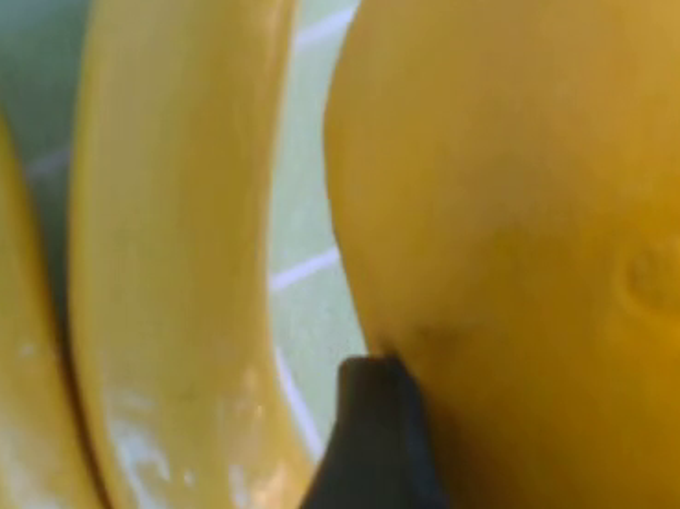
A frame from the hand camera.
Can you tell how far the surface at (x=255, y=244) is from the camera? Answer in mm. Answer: Roughly 192 mm.
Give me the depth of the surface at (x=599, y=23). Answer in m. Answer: Close to 0.088 m.
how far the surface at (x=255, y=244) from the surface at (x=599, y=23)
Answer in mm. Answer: 111 mm
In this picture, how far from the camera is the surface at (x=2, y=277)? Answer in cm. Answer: 18.3 cm or so.
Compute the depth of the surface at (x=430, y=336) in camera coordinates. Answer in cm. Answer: I'd say 10.1 cm.
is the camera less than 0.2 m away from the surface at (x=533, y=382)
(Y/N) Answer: Y.
